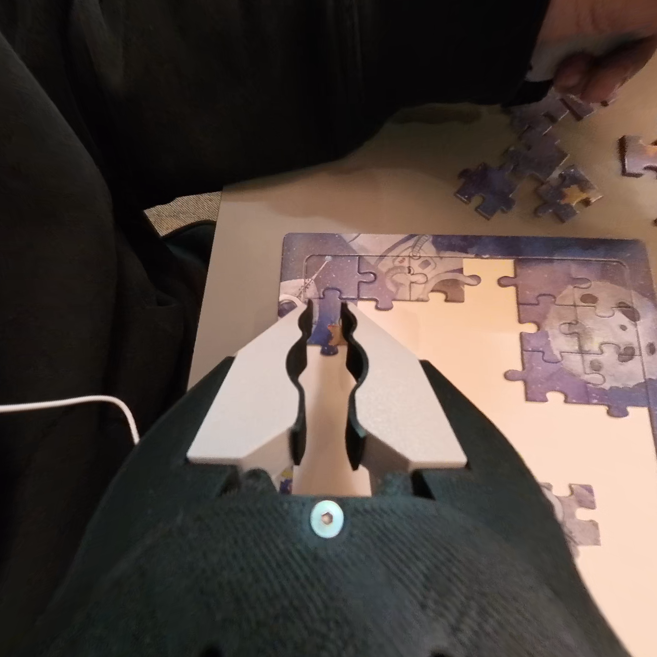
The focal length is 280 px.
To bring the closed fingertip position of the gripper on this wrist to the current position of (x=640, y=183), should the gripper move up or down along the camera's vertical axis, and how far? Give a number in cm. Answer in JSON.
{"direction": "up", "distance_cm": 7.6}

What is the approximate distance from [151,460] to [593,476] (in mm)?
199

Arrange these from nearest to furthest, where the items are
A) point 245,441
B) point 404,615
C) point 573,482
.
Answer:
1. point 404,615
2. point 245,441
3. point 573,482

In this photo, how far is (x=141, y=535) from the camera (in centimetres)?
5.1

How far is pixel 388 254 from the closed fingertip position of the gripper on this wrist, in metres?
0.051

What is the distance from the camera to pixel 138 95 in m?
0.147

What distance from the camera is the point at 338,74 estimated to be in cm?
13.6

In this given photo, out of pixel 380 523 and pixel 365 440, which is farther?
pixel 365 440

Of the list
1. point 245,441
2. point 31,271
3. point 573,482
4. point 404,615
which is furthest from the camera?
point 573,482

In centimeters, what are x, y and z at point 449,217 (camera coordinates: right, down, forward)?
(7.6, -6.9, 17.2)

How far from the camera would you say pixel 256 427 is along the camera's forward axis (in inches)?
2.78

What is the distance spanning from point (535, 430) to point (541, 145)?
17.9 centimetres

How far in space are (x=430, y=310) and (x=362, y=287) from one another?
42mm

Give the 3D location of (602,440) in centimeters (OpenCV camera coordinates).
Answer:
(14.4, 5.9, 14.5)

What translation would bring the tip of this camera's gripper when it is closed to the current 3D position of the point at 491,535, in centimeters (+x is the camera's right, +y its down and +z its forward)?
(2.8, 5.0, -10.5)

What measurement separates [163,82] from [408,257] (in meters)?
0.160

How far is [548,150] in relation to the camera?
178 millimetres

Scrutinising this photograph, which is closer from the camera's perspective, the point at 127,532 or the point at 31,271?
the point at 127,532

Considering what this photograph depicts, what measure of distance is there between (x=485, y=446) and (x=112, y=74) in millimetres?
233

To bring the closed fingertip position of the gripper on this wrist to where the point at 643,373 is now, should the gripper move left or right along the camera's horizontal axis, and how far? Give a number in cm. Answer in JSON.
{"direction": "right", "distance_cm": 17.2}

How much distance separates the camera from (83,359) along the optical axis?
0.135 meters

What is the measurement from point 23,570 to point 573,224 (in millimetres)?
331

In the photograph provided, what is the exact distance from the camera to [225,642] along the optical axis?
0.123 ft

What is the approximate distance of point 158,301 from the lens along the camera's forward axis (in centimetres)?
20.4

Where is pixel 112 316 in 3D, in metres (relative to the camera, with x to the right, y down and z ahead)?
(-0.119, -0.006, 0.152)

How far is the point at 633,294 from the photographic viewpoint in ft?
0.522

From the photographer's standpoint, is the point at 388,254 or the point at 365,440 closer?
the point at 365,440
